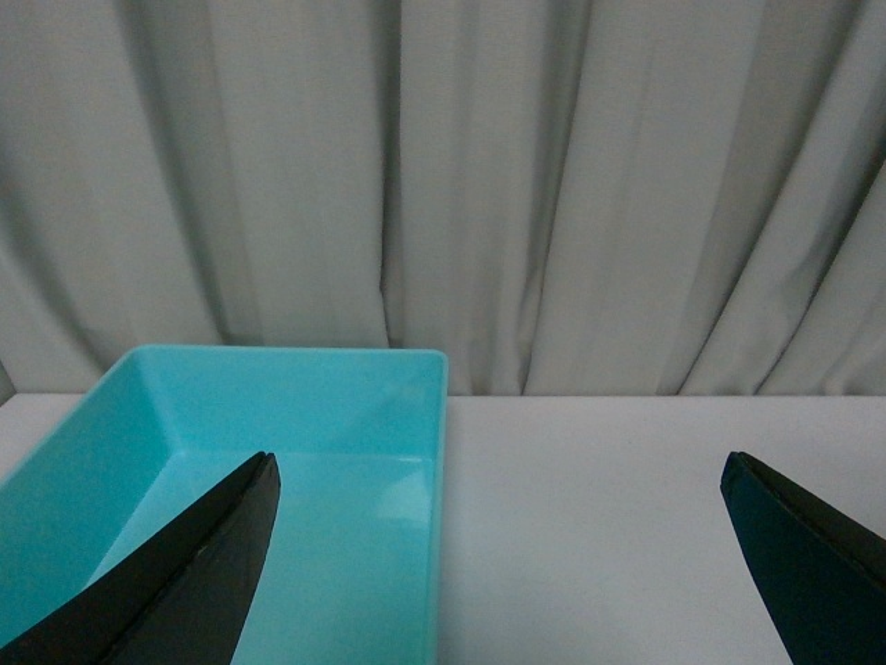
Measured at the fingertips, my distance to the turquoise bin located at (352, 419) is 35.2 centimeters.
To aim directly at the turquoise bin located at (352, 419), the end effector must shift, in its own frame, down.
